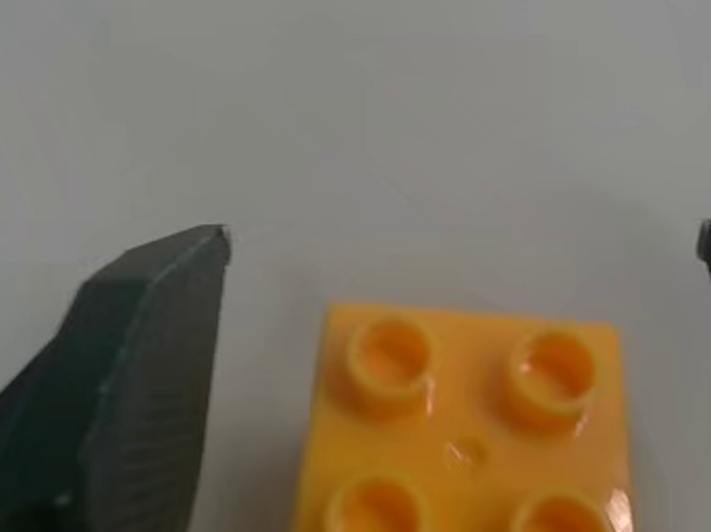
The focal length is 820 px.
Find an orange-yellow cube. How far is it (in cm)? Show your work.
Location: (464, 483)
Opposite edges: (301, 484), (632, 512)
Apparent span = sqrt((632 - 301)**2 + (512 - 484)**2) = 332 px
True span ~ 3.3 cm
Depth = focal length * true span / apparent span = 820 * 3.3 / 332 = 8.2 cm
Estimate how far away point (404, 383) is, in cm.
9.1
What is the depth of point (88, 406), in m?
0.06
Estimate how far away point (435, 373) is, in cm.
8.9
